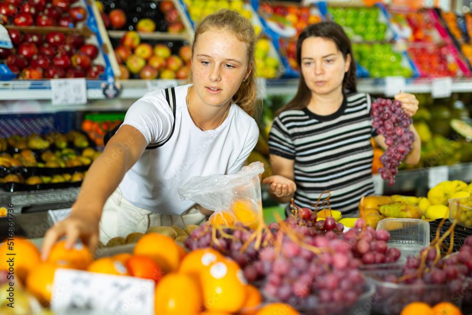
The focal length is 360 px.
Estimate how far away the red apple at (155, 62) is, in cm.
267.4
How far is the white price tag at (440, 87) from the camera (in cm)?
315.4
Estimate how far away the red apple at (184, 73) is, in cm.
270.1
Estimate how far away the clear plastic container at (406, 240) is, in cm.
125.6
